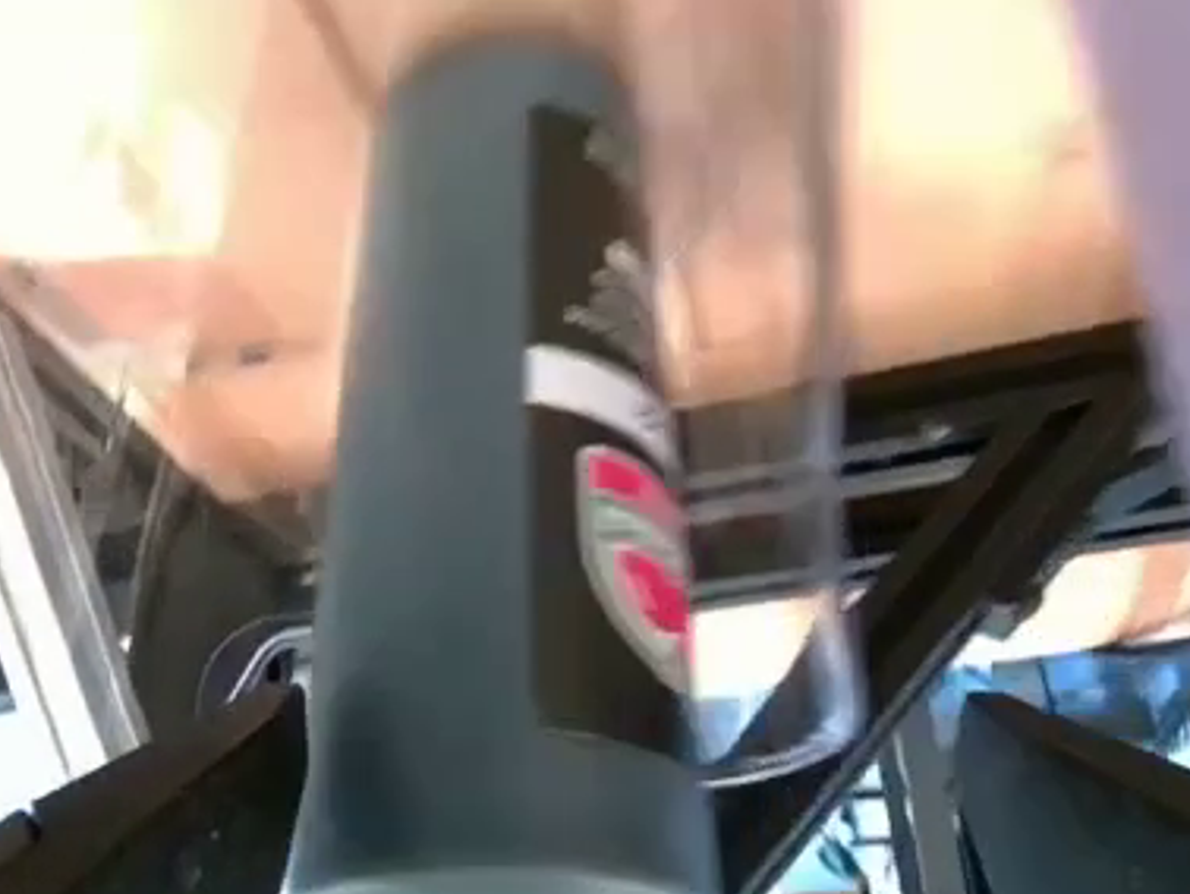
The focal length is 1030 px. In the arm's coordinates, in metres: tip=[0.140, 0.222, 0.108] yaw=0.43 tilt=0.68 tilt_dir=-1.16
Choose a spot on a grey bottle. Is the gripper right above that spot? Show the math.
Grey bottle: pixel (502, 520)
Going straight down, the gripper lands at: (637, 728)
Gap right in the image ≈ -0.015 m
Gap up in the image ≈ 0.001 m
Image right, in the arm's axes = (cos(yaw), sin(yaw)) = (cos(0.43), sin(0.43)) = (0.909, 0.417)
Image up, in the arm's axes = (-sin(yaw), cos(yaw)) = (-0.417, 0.909)
Move = gap right * image right + gap up * image up = -0.015 * (0.909, 0.417) + 0.001 * (-0.417, 0.909) = (-0.014, -0.005) m
New position = tip + move = (0.140, 0.222) + (-0.014, -0.005) = (0.126, 0.217) m
Length of the move = sqrt((-0.014)^2 + (-0.005)^2) = 0.015 m
Lined up (within 0.02 m)? 0.015 < 0.02, so yes
